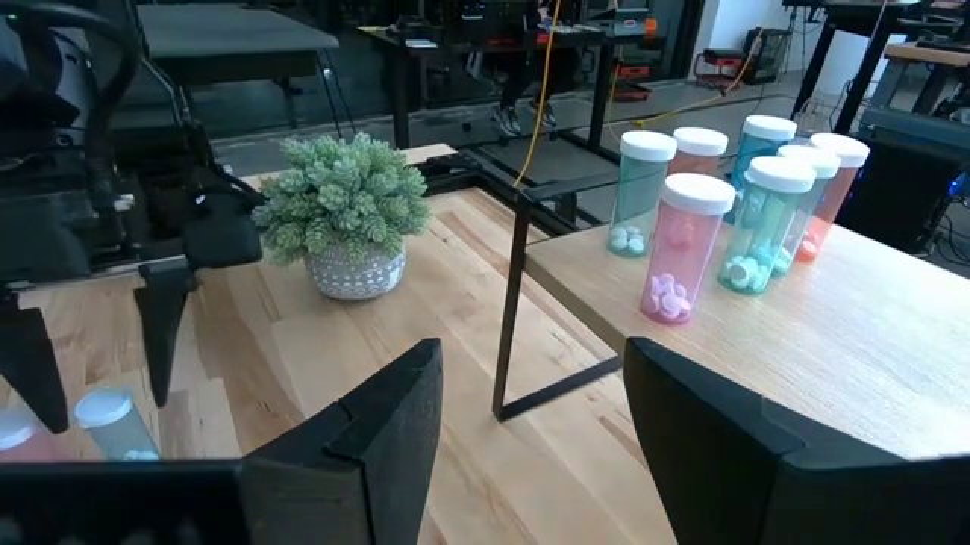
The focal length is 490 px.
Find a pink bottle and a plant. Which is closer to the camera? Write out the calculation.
Pink bottle: pixel (694, 196), depth ≈ 18.0 cm
Plant: pixel (344, 203), depth ≈ 38.9 cm
Compare the depths: 18.0 < 38.9
Closer to the camera: pink bottle
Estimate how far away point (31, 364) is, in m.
0.25
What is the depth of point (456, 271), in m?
0.51
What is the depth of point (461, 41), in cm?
218.8
